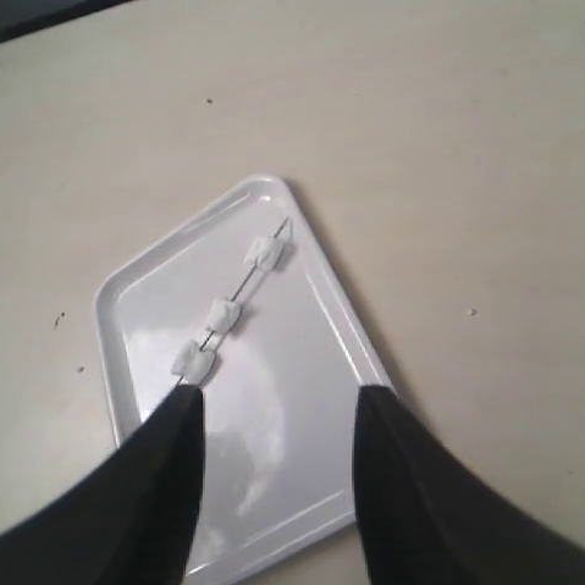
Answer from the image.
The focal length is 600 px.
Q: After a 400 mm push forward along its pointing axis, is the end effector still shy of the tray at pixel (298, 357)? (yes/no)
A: no
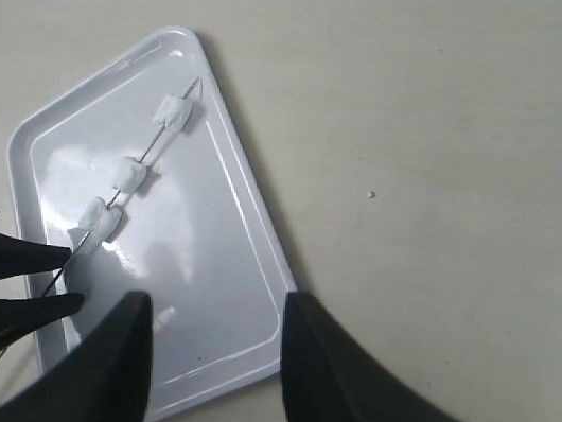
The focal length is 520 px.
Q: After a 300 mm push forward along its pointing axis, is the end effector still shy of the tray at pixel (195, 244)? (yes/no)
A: no
